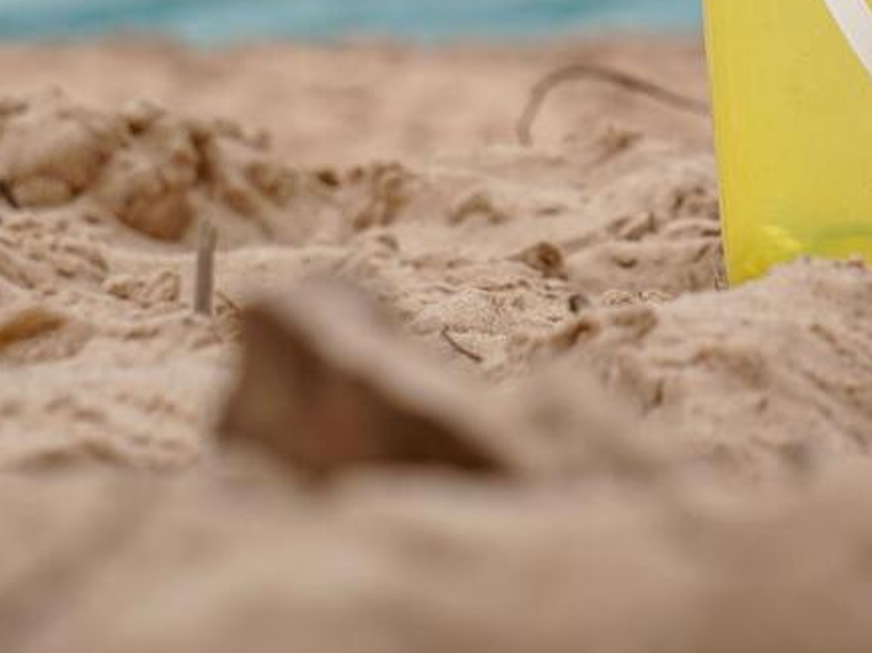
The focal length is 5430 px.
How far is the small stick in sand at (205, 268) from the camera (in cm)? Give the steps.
Edge pixels: (207, 219), (202, 317)
Actual size ≈ 2.9 cm
Apparent size = sqrt((207 - 202)^2 + (317 - 219)^2) = 98 px
Distance = focal length * actual size / apparent size = 5430 * 2.9 / 98 = 160.7 cm
